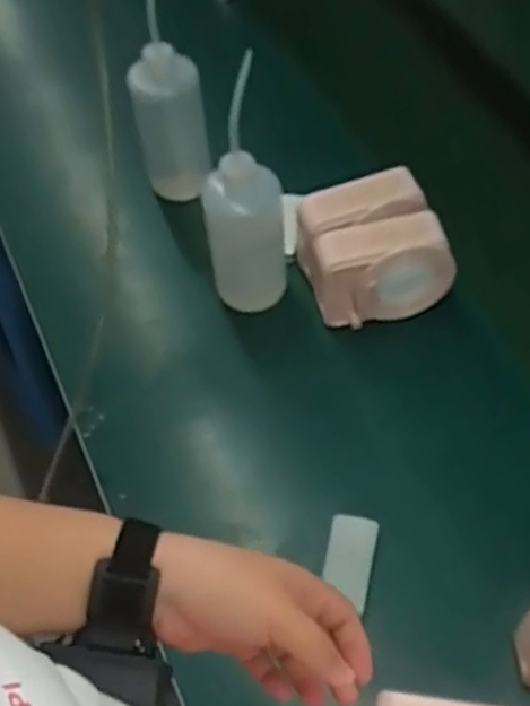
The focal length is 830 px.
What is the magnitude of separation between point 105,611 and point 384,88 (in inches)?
52.17

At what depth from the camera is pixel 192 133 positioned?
3.247ft

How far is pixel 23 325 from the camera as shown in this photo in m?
1.837

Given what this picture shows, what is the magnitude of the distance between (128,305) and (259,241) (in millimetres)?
203

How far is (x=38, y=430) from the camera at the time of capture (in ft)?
6.746

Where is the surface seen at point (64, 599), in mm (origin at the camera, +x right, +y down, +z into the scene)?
(-107, 132, 429)

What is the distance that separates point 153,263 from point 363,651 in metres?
0.674

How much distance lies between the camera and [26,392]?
199.4cm

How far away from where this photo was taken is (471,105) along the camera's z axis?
1.609 m

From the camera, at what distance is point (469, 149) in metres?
1.635

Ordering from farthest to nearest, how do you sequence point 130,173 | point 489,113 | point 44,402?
1. point 44,402
2. point 489,113
3. point 130,173

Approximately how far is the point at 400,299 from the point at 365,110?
0.861 meters

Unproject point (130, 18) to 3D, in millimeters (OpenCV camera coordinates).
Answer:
(-129, -314, 861)

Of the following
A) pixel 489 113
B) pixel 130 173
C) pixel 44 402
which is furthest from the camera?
pixel 44 402

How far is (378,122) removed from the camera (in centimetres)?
164.2

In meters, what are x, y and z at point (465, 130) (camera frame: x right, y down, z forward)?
(0.374, -0.405, 1.628)

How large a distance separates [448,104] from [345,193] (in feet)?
2.971

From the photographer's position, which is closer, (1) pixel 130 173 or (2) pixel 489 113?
(1) pixel 130 173

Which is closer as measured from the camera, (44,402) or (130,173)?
(130,173)

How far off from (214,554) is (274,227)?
43.5 centimetres

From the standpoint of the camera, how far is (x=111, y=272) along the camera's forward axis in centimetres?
94.1

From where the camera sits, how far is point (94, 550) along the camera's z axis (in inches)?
16.93

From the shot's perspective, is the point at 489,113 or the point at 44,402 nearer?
the point at 489,113
